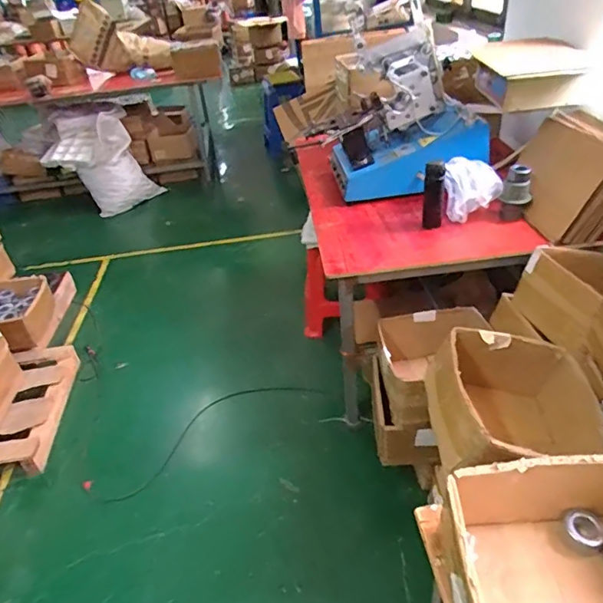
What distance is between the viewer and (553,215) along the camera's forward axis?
4.782 feet

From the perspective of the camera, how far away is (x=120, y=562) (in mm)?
1495

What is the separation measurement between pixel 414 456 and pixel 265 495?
53.4cm

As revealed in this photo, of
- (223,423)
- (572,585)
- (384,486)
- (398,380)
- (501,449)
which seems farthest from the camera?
(223,423)

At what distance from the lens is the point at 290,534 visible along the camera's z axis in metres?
1.555

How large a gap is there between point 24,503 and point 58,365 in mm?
594

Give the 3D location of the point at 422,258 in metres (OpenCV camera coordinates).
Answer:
(0.361, -0.129, 1.491)

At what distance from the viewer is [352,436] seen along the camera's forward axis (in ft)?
5.975

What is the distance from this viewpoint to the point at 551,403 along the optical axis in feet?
3.907

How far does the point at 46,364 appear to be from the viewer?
2.131 meters

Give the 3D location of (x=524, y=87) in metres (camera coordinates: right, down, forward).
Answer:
(0.660, -0.632, 1.479)

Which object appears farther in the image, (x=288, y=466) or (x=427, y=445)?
(x=288, y=466)

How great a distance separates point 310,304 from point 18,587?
4.796 ft

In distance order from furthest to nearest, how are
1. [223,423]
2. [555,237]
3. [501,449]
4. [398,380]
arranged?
[223,423]
[555,237]
[398,380]
[501,449]

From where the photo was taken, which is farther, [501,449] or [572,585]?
[501,449]

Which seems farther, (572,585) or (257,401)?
(257,401)

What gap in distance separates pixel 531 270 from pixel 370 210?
59.1cm

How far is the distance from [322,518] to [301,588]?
212mm

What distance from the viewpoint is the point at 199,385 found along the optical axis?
226.1 cm

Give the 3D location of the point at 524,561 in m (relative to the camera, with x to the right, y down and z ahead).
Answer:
(0.358, 0.417, 0.803)

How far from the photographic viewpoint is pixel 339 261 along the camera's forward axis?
1502 millimetres

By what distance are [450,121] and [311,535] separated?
4.840 feet

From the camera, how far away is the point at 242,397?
2.027 m
